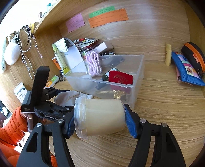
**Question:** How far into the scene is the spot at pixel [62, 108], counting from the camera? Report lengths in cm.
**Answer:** ~15.5 centimeters

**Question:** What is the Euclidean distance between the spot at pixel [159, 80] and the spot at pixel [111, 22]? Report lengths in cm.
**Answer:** ~33.2 centimeters

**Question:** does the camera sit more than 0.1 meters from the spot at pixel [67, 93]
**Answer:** yes

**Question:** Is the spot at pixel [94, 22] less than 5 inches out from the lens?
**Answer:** no

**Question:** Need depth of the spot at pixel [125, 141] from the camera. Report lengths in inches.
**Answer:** ~4.9 inches

